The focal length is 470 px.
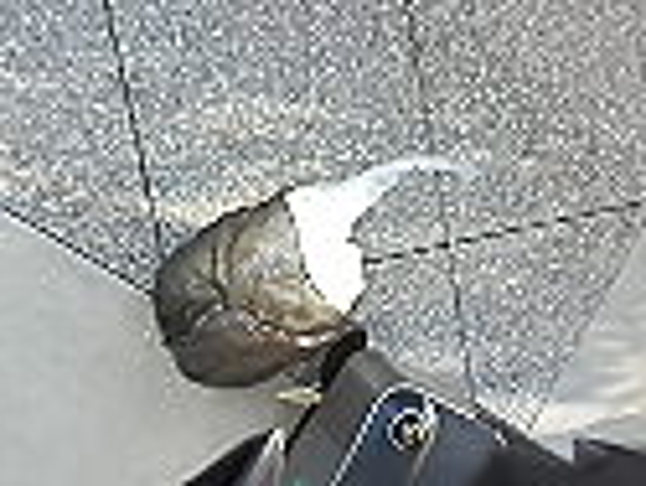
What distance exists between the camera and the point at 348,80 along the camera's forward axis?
3.115 ft

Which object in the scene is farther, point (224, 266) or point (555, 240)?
point (555, 240)

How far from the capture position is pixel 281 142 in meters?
0.915

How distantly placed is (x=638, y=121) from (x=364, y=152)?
721 mm

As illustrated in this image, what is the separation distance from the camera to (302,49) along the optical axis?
927 mm

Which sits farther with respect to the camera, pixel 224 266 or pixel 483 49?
pixel 483 49

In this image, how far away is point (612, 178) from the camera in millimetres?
1106

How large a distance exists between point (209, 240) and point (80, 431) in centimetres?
40.6

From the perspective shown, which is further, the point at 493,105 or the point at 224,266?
the point at 493,105

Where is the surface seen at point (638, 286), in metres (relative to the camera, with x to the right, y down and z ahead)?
(0.784, 0.109, 1.127)

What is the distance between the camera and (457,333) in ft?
3.287

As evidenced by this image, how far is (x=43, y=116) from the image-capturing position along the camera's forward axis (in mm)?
822

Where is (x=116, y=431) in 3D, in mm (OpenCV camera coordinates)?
(-368, 338, 857)

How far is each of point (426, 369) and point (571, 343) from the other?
14.45 inches

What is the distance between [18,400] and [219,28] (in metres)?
0.751

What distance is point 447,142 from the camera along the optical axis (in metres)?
1.002

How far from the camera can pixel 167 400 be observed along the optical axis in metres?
0.887

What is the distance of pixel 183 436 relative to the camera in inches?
35.07

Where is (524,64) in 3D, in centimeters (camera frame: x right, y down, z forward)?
(46.1, -40.8, 104.8)

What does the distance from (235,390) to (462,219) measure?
586 millimetres

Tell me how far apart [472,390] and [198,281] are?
637 mm
